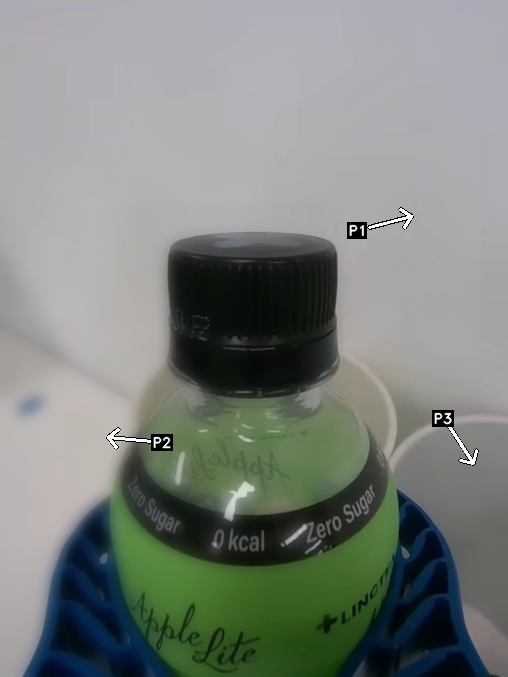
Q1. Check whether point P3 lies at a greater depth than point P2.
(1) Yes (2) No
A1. 2

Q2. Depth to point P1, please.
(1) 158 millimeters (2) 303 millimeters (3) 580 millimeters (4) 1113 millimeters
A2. 2

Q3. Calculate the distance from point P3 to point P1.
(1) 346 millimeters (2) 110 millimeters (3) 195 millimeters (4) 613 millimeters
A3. 3

